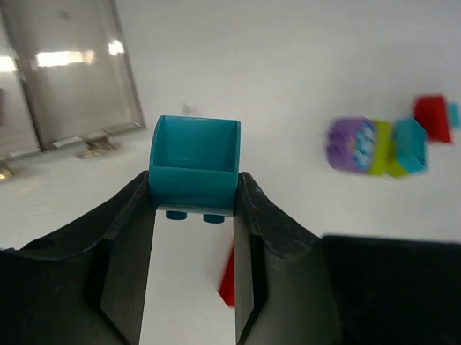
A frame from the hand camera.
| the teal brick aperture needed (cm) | 3.5 |
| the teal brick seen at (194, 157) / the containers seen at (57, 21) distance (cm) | 23.2 |
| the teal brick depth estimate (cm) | 14.6 |
